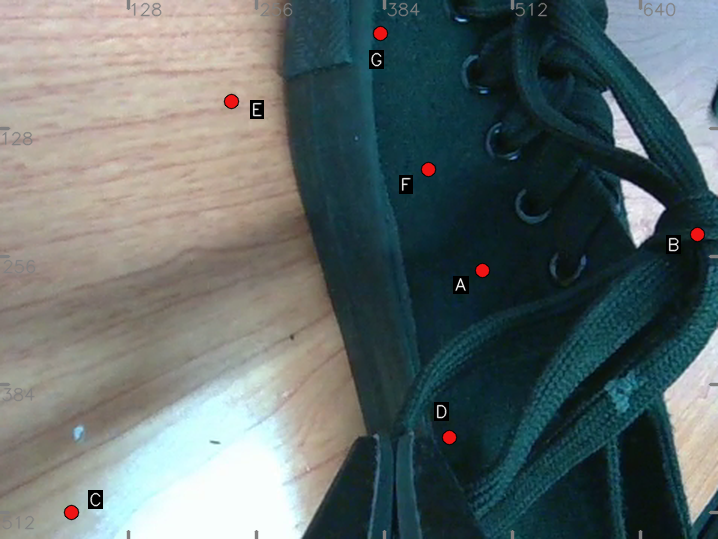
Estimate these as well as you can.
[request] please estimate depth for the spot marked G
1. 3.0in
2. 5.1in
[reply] 2.
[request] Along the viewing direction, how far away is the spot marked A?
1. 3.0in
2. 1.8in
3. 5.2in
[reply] 3.
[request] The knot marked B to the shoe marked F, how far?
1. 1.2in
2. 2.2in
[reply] 2.
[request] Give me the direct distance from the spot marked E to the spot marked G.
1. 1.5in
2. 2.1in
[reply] 1.
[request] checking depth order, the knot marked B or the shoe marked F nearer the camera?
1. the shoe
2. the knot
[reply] 2.
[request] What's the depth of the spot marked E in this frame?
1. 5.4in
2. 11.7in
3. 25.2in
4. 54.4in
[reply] 1.
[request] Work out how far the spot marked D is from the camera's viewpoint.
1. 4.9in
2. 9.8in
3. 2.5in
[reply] 1.
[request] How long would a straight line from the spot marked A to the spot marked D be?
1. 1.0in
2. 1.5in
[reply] 2.
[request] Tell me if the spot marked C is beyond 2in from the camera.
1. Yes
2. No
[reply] 1.
